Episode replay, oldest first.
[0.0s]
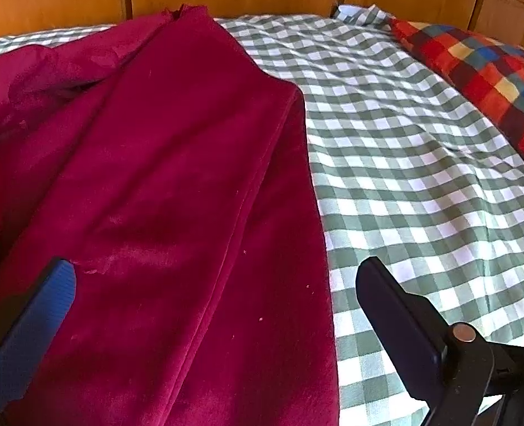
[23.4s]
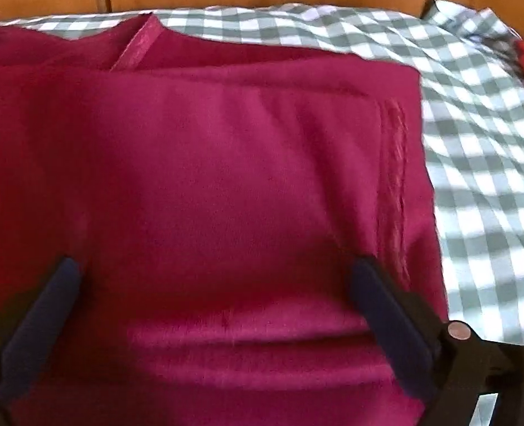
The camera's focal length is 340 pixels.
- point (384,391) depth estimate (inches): 4.1
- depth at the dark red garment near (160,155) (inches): 5.1
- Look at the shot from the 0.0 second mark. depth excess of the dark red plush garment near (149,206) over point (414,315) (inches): 4.8
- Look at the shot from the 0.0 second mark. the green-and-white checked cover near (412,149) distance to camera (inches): 12.6
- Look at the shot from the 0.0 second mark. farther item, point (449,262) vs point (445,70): point (445,70)
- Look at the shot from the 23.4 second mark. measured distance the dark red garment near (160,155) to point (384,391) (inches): 4.8
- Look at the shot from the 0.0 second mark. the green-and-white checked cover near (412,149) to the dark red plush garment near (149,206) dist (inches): 10.0
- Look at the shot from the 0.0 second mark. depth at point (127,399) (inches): 5.2
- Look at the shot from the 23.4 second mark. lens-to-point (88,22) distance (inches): 9.0
